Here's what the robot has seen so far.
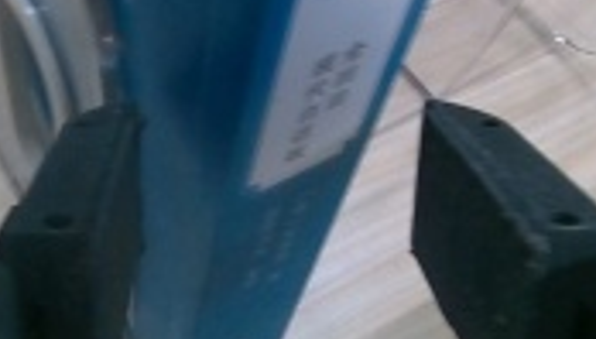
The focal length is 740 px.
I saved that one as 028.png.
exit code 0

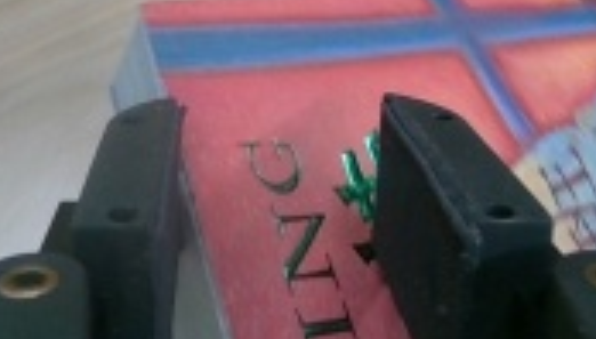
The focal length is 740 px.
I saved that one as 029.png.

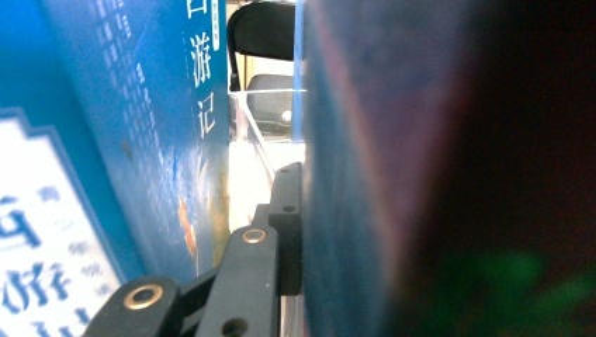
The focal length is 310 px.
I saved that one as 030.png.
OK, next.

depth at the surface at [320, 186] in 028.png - 14.0 cm.
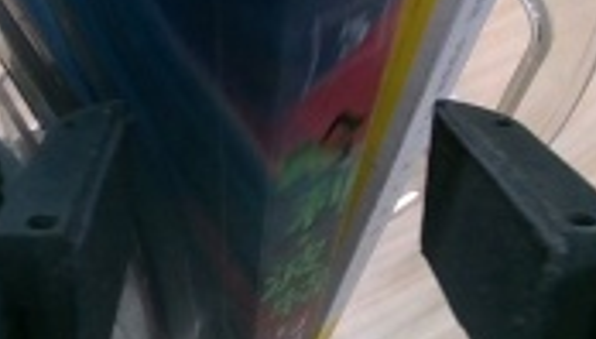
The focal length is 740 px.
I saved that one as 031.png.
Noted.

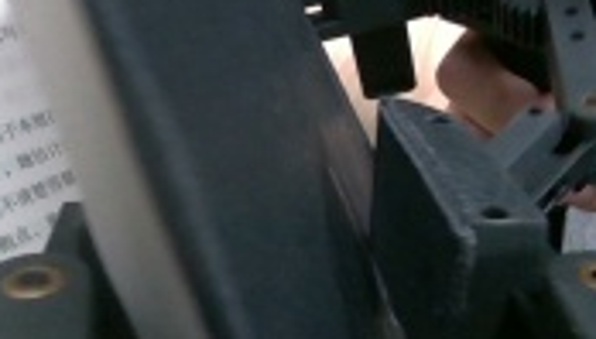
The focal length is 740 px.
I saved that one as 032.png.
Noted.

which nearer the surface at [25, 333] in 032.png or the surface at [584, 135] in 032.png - The surface at [25, 333] in 032.png.
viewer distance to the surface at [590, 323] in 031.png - 7.7 cm.
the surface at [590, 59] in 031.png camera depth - 25.1 cm.
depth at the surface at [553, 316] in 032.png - 7.3 cm.
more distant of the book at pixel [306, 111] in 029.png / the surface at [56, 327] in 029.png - The book at pixel [306, 111] in 029.png.
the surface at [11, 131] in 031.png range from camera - 31.6 cm.
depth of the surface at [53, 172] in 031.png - 7.8 cm.
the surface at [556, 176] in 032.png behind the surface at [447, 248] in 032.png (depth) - 8.6 cm.
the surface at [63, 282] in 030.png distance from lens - 5.4 cm.
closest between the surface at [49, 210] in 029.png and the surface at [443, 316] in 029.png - The surface at [443, 316] in 029.png.
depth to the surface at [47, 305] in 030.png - 5.5 cm.
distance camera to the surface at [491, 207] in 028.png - 8.1 cm.
